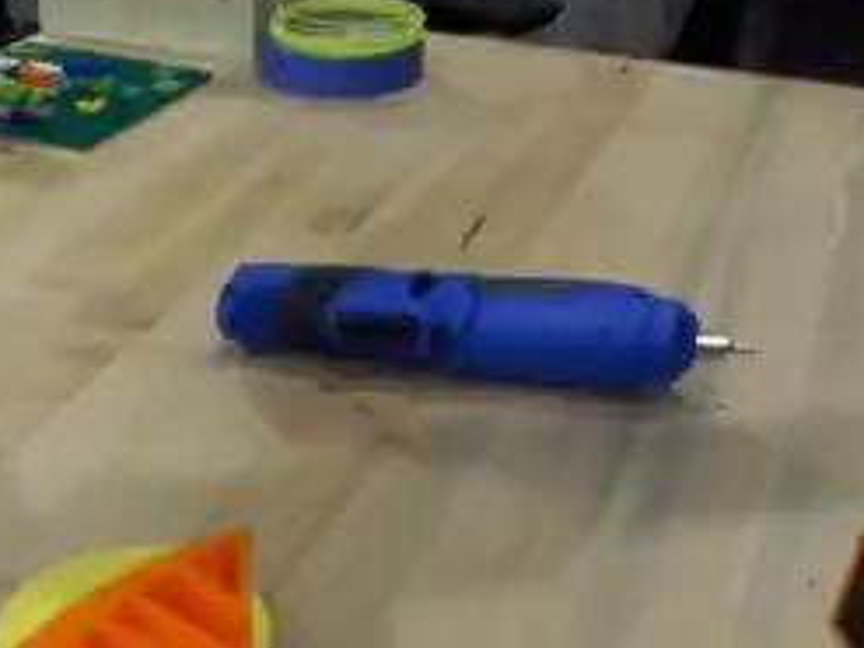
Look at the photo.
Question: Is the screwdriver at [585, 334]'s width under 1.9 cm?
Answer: nope

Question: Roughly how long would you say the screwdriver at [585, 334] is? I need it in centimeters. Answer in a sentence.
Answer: Tip to tip, the screwdriver at [585, 334] measures about 23.9 cm.

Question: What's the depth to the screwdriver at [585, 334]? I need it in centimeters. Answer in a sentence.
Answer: Looking through the camera, the screwdriver at [585, 334] is about 53.0 cm away.

